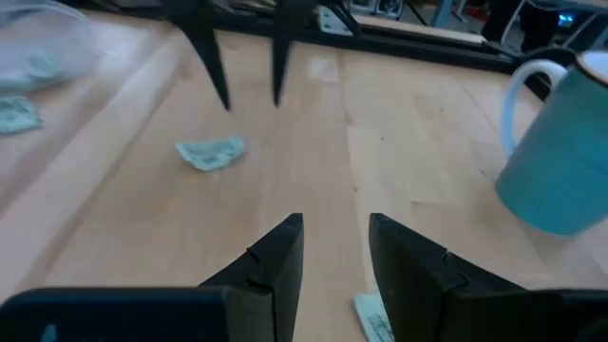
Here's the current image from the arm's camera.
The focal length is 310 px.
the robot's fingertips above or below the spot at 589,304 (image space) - above
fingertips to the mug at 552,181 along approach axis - 117 millimeters
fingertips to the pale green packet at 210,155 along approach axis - 151 millimeters
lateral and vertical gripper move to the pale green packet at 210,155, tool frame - left by 92 millimeters and down by 22 millimeters
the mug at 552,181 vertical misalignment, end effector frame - down by 31 millimeters
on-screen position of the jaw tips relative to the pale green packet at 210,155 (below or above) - below
